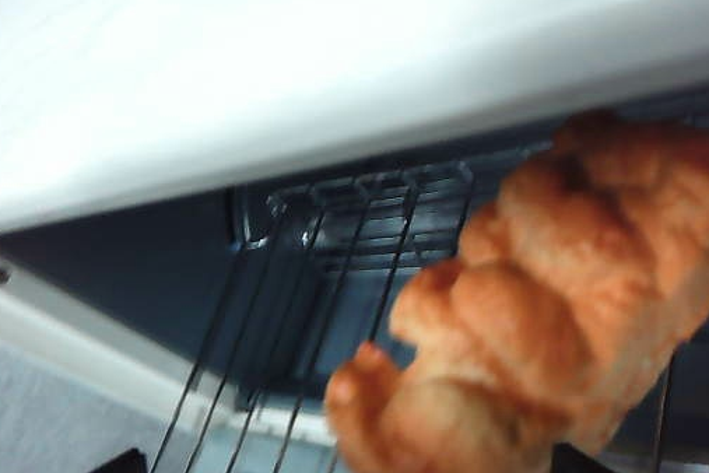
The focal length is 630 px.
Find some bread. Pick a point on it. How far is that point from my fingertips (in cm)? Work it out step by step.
Where the fingertips would meet: pixel (353, 467), depth ≈ 12.3 cm
Bread: pixel (596, 262), depth ≈ 12.4 cm
Forward = object depth − fingertip depth = 12.4 − 12.3 = 0.1 cm
Right of the fingertips ≈ 4.8 cm
Down from the fingertips ≈ -4.0 cm
Straight-line distance = √(forward² + right² + down²) = √(0.1² + 4.8² + (-4.0)²) = 6.2 cm
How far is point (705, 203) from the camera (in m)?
0.123
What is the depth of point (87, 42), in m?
0.115
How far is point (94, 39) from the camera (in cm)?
11.2
